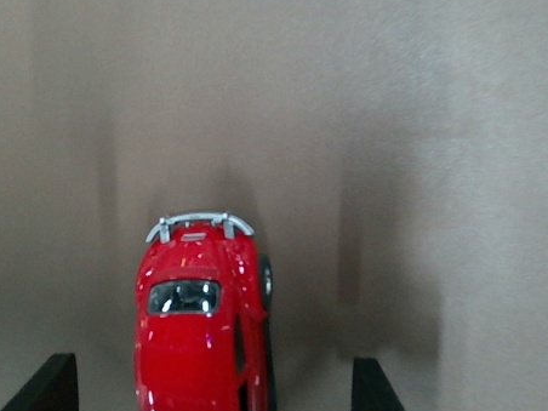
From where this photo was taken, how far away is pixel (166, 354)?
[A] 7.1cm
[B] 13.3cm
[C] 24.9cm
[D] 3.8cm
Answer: B
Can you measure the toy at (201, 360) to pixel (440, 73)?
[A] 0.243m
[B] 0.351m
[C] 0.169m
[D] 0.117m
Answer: D
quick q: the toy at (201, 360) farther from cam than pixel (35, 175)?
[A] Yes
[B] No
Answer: B
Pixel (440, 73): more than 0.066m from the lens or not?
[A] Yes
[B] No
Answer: A
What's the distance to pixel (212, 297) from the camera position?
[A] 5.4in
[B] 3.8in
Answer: A
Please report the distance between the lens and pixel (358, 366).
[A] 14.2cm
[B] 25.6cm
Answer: A
